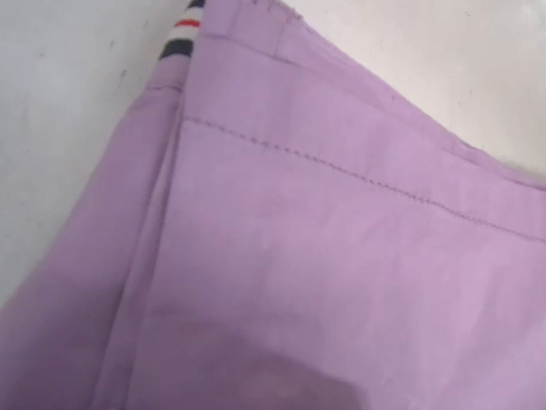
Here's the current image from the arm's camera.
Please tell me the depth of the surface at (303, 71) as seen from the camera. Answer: 11.8 cm
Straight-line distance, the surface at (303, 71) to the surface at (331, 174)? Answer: 3.0 cm
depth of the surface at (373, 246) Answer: 11.7 cm
